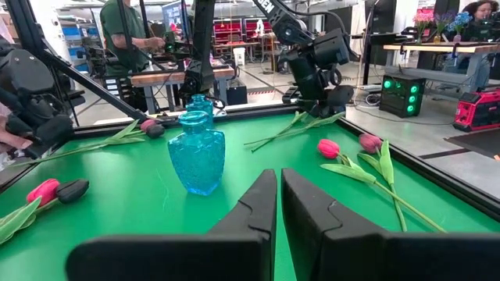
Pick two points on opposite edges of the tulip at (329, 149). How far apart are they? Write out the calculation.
Actual size: about 4.1 cm
Edges: (319, 144), (338, 154)
Apparent size = sqrt((338 - 319)^2 + (154 - 144)^2) = 21 px
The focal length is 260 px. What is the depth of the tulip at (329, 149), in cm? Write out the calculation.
Depth = focal length * actual size / apparent size = 260 * 4.1 / 21 = 50.8 cm
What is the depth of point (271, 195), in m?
0.08
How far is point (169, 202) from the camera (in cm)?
39.5
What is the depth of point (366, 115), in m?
3.31
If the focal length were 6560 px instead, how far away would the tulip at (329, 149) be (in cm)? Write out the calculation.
Depth = focal length * actual size / apparent size = 6560 * 4.1 / 21 = 1280.8 cm
